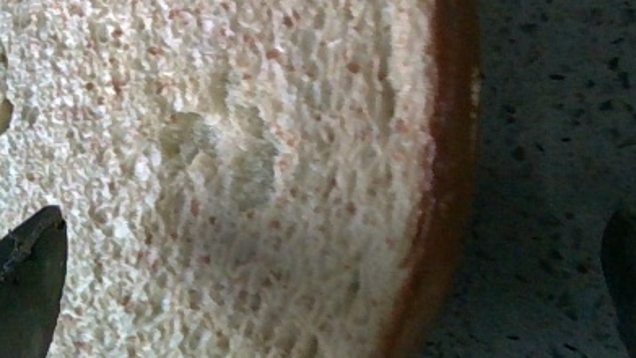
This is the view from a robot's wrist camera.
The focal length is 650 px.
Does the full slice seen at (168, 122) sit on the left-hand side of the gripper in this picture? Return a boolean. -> True
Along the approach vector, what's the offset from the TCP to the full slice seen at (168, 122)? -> 0.016 metres.
